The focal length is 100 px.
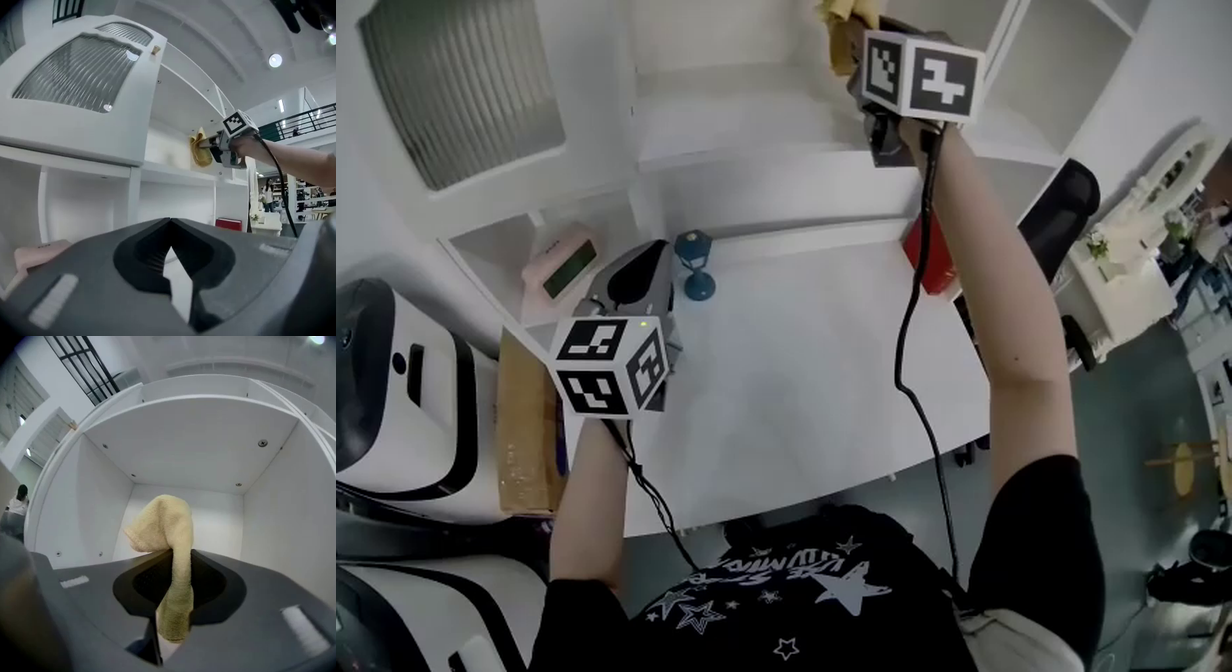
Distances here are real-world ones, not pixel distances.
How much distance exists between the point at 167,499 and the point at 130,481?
29.6 cm

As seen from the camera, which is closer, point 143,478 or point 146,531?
point 146,531

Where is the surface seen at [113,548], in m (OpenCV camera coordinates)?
(-0.190, 0.151, 0.316)

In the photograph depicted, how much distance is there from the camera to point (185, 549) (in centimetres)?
9.5

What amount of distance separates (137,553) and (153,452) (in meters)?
0.28

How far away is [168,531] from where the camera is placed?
0.10m

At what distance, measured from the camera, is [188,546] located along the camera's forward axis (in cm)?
9.7

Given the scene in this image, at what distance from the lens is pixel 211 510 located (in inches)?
10.37

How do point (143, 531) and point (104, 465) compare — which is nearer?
point (143, 531)

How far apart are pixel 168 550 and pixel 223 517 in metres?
0.21

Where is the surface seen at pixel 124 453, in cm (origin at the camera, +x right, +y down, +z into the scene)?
(-10.6, -11.9, 22.0)

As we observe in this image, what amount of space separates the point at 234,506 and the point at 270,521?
0.460 ft

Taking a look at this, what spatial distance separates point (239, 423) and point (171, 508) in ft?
0.46

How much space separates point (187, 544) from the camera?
97 millimetres

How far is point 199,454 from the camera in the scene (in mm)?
166

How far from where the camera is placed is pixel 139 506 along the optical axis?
34.6 centimetres

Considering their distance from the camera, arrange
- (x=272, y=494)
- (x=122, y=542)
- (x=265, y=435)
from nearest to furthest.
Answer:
1. (x=265, y=435)
2. (x=272, y=494)
3. (x=122, y=542)

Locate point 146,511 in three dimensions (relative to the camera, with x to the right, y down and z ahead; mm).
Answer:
(-23, 8, 109)

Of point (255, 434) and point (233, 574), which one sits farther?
point (255, 434)

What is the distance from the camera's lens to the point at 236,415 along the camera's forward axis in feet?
0.26

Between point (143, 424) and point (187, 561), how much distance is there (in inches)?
7.90

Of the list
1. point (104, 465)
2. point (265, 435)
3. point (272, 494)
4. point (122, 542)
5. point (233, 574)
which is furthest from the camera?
point (122, 542)

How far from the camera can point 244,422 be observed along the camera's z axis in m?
0.08
